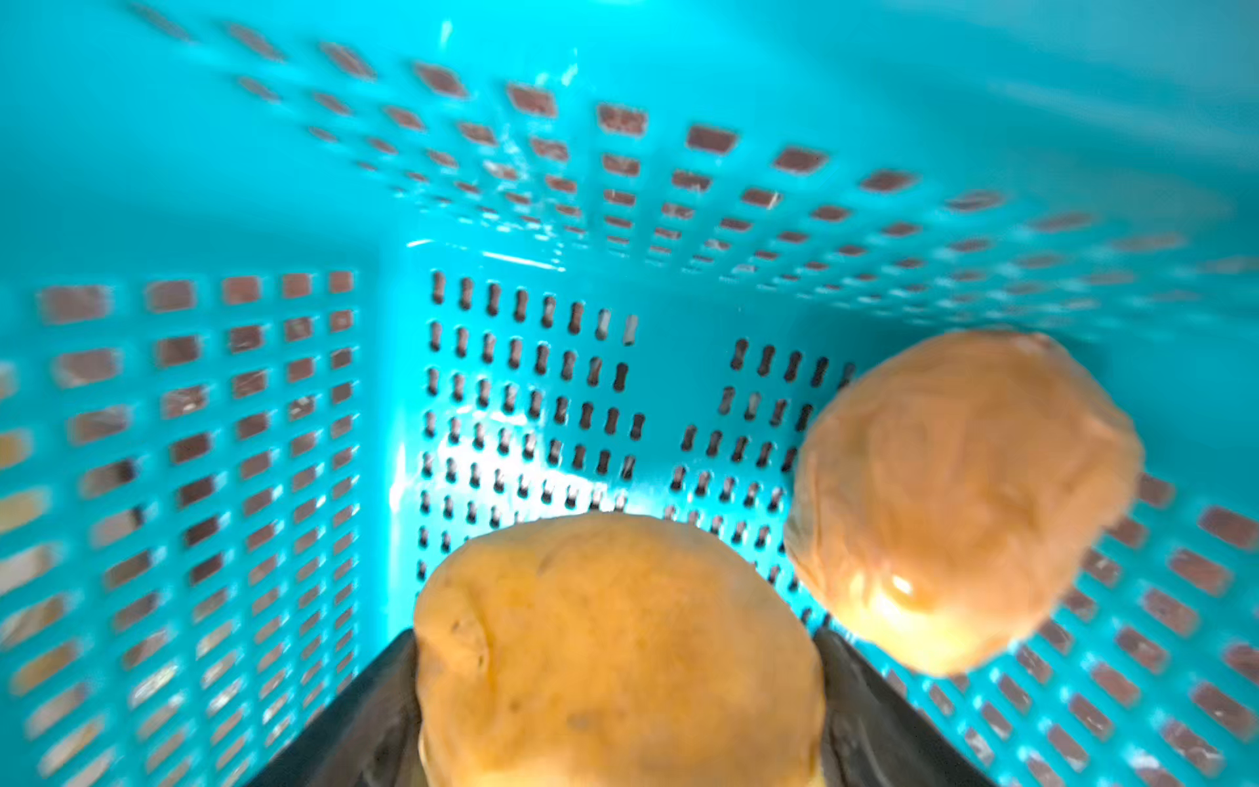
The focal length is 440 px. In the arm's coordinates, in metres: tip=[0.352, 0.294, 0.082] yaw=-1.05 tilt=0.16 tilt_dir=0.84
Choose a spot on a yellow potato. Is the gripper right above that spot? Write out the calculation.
Yellow potato: pixel (618, 662)
Going straight down, the gripper lands at: (627, 485)
Offset right in the picture ≈ 0.001 m
Offset up in the picture ≈ 0.016 m (measured parallel to the ground, though from here the point appears below the landing spot)
Picture right, in the arm's axes = (cos(yaw), sin(yaw)) = (cos(-1.05), sin(-1.05)) = (0.498, -0.867)
Picture up, in the arm's axes = (-sin(yaw), cos(yaw)) = (0.867, 0.498)
Move = offset right · picture right + offset up · picture up = 0.001 · (0.498, -0.867) + 0.016 · (0.867, 0.498) = (0.014, 0.007) m
New position = tip + move = (0.352, 0.294) + (0.014, 0.007) = (0.366, 0.301) m
Length of the move = √(0.014² + 0.007²) = 0.016 m
Lined up (within 0.02 m)? 0.016 < 0.02, so yes
